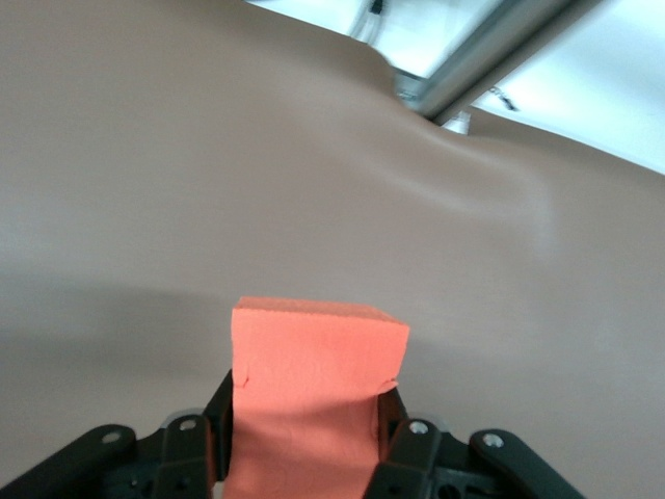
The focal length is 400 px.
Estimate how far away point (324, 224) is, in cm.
36.3
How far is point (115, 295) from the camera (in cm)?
31.0
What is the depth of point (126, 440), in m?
0.106
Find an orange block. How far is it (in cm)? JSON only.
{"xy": [315, 363], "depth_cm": 13.2}
